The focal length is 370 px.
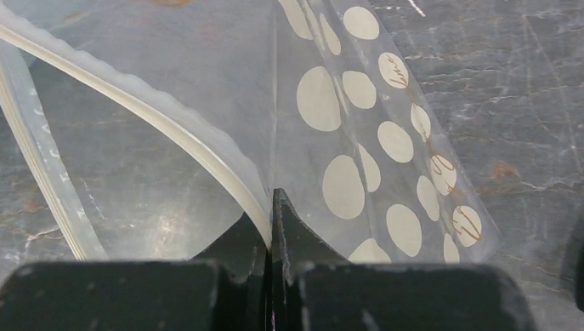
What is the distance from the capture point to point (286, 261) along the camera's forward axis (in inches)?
3.05

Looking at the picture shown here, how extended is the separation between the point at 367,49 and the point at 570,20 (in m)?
0.153

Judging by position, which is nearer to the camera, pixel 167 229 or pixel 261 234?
pixel 261 234

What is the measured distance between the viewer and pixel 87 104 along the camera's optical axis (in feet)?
0.981

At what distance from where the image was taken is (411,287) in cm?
3.3

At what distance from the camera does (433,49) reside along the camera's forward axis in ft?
0.941

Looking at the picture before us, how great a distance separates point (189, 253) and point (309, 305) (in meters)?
0.284

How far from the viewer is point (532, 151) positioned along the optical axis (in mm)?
285

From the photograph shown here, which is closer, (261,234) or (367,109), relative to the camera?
(261,234)

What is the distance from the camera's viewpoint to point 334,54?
0.282 m

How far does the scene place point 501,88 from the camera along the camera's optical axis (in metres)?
0.285

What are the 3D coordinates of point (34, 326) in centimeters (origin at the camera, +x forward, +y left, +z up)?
(3.0, 2.1, -1.3)

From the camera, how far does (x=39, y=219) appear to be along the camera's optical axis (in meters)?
0.303

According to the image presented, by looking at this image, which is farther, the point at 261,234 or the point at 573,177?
the point at 573,177

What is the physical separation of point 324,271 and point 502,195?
0.298 meters

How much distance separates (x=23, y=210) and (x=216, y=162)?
284mm

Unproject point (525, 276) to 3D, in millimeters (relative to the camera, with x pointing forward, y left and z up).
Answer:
(287, -176, -84)

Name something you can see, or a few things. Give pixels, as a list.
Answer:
- dotted bag (341,101)
